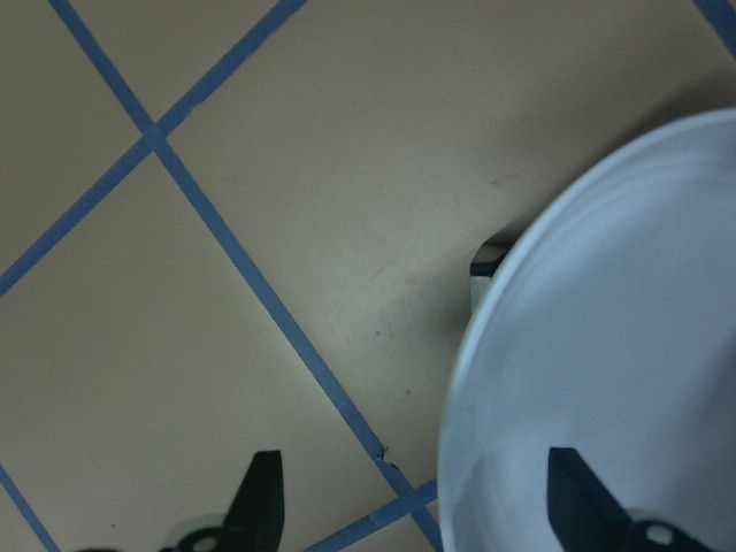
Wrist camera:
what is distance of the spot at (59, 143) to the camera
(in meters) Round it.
The camera is 0.30 m from the spot at (59, 143).
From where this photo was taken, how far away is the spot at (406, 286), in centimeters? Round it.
26 cm.
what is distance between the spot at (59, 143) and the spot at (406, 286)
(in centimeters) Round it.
I'd say 21 cm.
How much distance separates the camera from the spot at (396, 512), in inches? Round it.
The depth is 11 in.
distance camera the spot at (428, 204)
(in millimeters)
I'd estimate 253 mm.
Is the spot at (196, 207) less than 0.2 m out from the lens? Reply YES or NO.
NO
